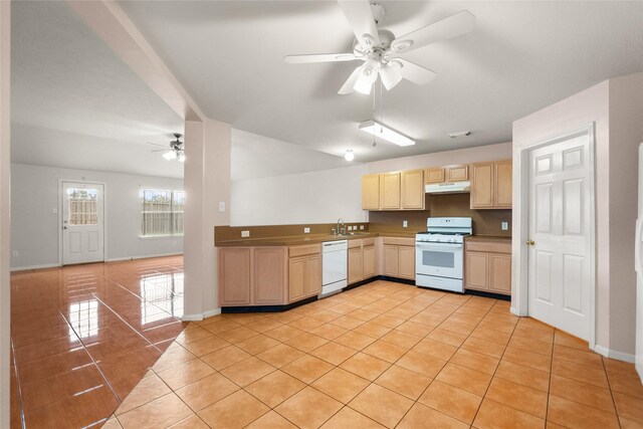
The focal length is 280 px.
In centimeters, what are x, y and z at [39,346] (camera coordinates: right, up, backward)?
(-272, -127, -266)

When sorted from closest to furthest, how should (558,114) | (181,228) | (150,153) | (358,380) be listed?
(358,380) → (558,114) → (150,153) → (181,228)

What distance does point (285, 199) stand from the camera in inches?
327

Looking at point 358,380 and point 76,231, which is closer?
point 358,380

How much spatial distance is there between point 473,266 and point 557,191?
1671 mm

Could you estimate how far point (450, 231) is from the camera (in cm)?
488

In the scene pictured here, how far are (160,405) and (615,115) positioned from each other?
4.29 metres

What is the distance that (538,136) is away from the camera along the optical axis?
10.5 ft

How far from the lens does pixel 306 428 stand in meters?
1.63

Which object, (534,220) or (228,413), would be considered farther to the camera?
(534,220)

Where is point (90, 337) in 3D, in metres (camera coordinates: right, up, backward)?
(-2.41, -1.28, -2.88)

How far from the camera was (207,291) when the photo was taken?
134 inches

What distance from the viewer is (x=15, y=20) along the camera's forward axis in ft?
5.95

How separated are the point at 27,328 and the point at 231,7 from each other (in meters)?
3.98

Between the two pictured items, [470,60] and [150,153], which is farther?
[150,153]

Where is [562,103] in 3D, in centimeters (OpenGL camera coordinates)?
(252, 116, -288)

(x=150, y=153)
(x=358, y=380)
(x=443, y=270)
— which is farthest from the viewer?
(x=150, y=153)

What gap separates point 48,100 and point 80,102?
0.32m

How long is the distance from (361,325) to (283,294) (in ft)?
3.47

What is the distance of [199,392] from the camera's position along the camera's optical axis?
1.98 metres

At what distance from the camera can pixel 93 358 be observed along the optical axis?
246 cm

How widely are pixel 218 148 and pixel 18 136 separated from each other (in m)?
3.67

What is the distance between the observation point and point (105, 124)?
3969mm
